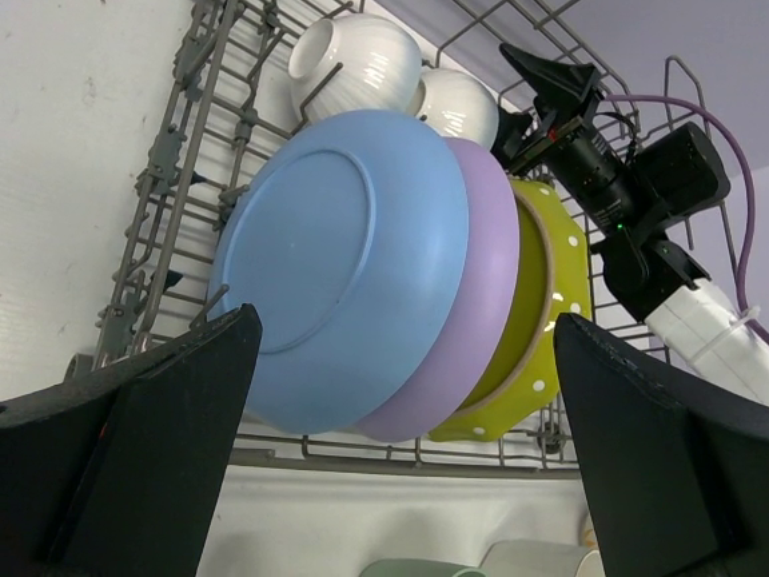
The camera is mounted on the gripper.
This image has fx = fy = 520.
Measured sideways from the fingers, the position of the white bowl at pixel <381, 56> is 3 centimeters to the left.
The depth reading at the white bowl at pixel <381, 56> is 40 centimeters.
